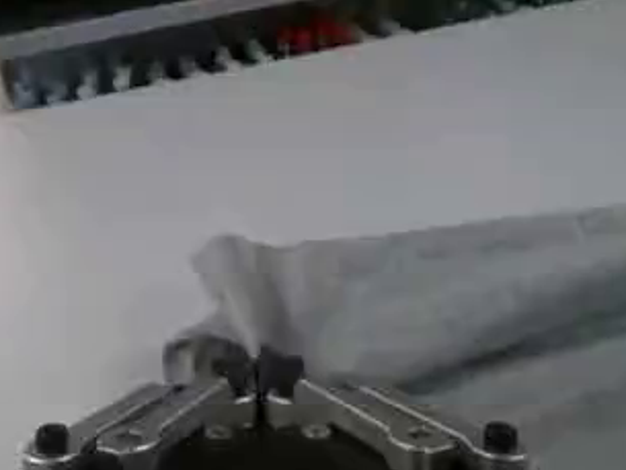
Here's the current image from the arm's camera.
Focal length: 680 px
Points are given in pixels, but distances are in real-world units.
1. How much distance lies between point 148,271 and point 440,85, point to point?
27.8 cm.
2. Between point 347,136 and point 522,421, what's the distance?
25.0 cm.
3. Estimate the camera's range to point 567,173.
37.1 cm.
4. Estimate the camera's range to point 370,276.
29.2 cm.
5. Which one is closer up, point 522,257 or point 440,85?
Point 522,257.
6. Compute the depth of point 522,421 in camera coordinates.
22.7 cm.
